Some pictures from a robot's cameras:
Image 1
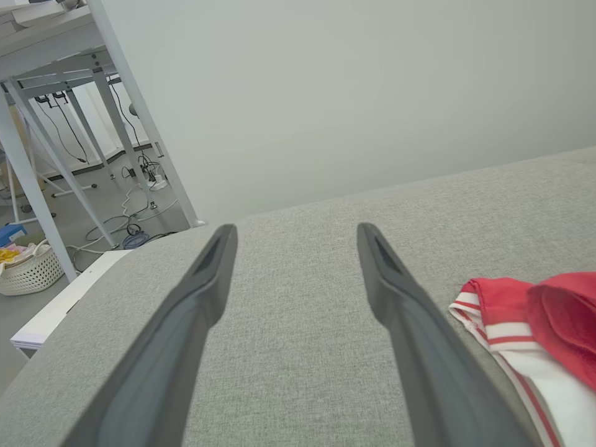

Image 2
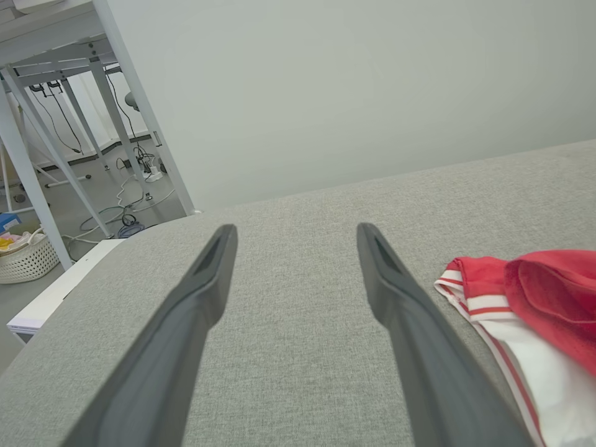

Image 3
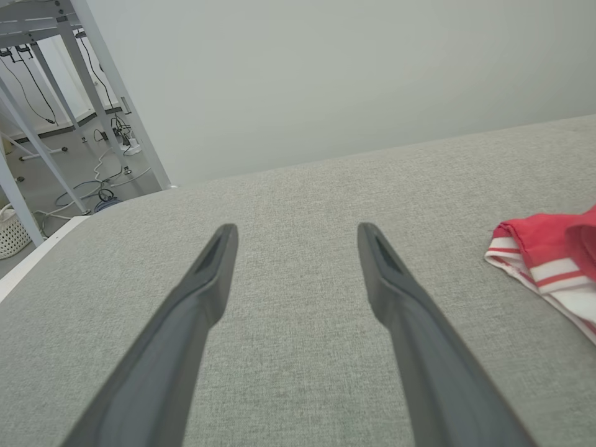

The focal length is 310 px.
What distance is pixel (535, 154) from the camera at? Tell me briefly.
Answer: Close to 32.2 cm.
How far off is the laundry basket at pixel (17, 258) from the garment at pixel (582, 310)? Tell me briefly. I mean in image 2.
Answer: Roughly 151.0 cm.
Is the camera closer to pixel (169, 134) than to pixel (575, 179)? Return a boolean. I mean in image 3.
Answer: False
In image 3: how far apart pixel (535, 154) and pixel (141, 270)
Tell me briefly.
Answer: Approximately 42.2 cm.
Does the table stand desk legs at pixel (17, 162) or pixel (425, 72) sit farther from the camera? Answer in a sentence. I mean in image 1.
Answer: The table stand desk legs at pixel (17, 162) are further.
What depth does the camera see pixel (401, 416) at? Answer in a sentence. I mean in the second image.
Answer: I'd say 18.6 cm.
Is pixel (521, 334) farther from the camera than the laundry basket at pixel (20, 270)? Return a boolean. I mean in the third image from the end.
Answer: False
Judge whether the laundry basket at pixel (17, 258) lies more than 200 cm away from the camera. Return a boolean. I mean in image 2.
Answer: False
